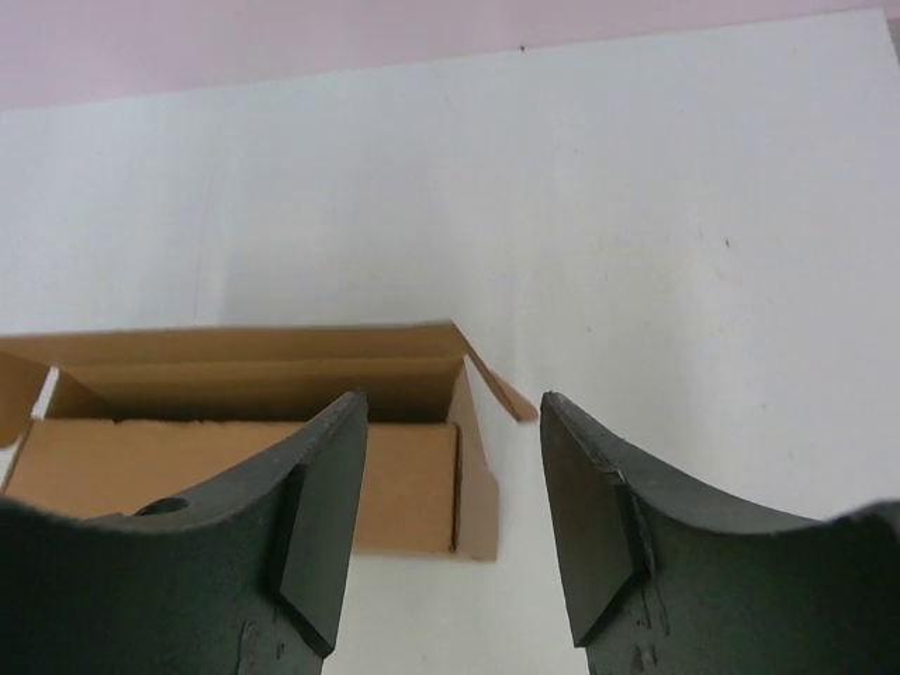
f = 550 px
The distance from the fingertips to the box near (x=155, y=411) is 30 cm.
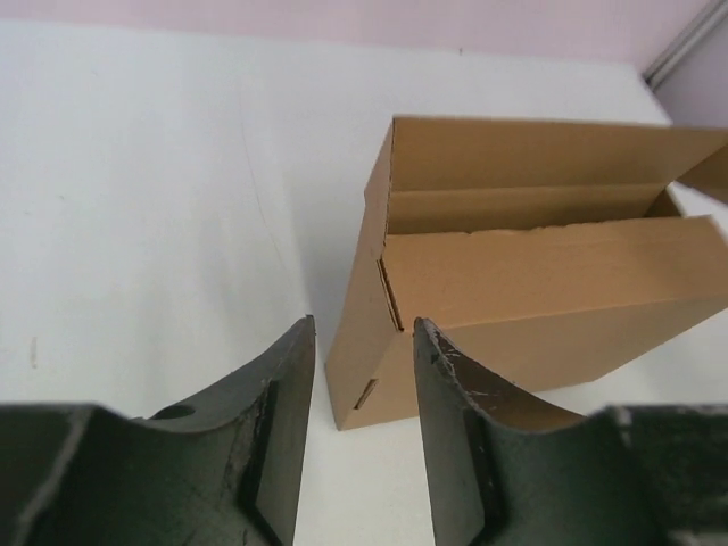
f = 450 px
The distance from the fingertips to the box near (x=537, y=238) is 18 cm.
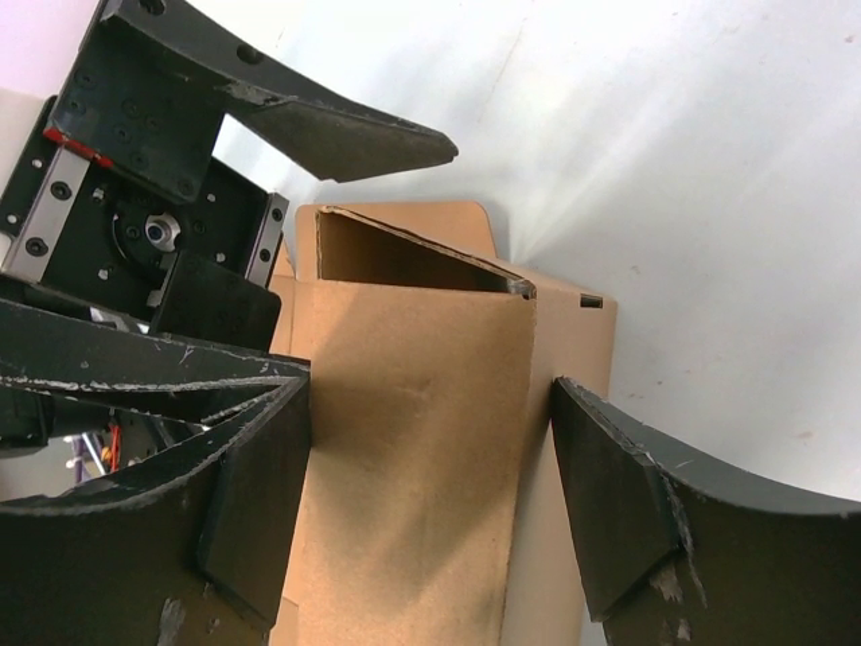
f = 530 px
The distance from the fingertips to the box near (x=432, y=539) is 4 cm.
